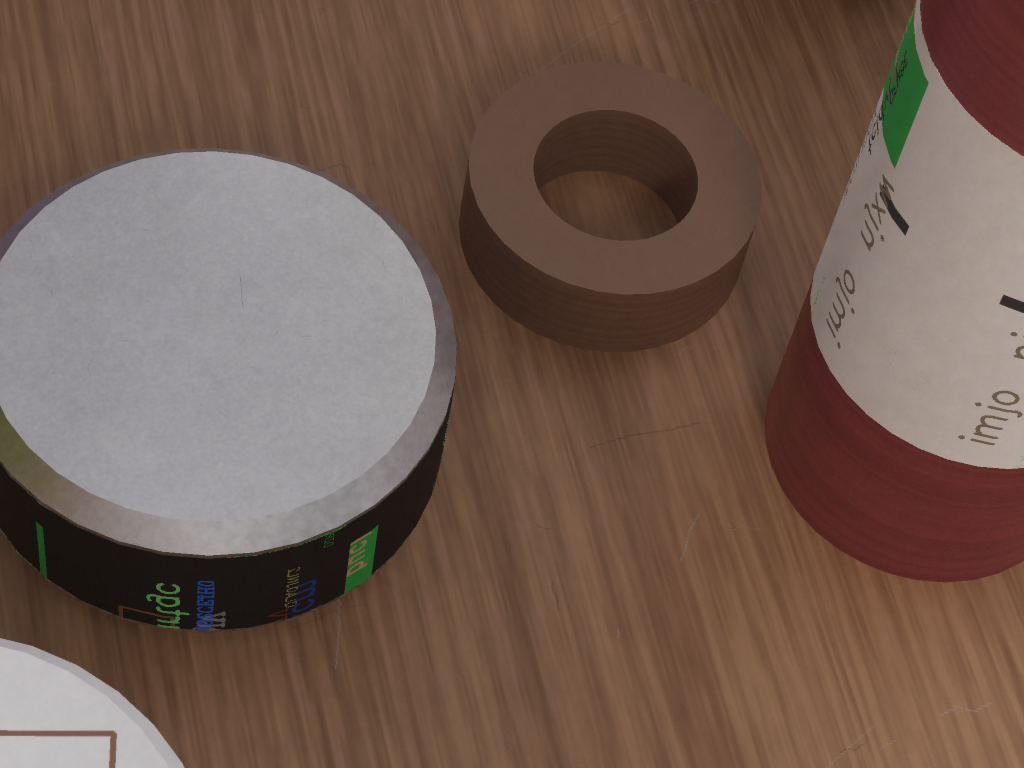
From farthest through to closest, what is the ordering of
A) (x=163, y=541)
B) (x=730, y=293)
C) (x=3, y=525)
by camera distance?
(x=730, y=293) > (x=3, y=525) > (x=163, y=541)

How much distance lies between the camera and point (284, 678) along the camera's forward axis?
414 mm

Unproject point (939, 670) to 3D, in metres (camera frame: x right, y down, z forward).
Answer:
(0.077, 0.051, 0.430)

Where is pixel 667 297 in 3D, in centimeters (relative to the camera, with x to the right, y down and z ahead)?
(2.9, -1.6, 44.8)

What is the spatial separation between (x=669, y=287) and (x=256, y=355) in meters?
0.08

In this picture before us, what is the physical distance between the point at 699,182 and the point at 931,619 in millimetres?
94

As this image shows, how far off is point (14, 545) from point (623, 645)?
0.11m

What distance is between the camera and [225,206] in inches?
16.74

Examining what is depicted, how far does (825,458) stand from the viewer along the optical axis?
1.405 feet

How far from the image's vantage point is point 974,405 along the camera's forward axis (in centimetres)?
39.3

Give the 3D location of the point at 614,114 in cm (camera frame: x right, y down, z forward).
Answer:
(2.0, -5.3, 47.0)

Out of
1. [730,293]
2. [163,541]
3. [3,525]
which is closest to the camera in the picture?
[163,541]

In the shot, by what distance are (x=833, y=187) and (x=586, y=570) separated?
107 millimetres

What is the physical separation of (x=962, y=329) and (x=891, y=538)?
0.06 metres

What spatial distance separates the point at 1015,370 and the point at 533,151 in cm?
11.7

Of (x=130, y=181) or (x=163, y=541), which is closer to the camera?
(x=163, y=541)

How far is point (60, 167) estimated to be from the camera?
470mm

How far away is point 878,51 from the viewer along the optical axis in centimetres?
51.2

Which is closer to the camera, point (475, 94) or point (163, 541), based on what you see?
point (163, 541)

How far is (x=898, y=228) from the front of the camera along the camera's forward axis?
0.38m

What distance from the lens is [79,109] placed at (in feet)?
1.57

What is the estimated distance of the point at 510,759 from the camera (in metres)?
0.41
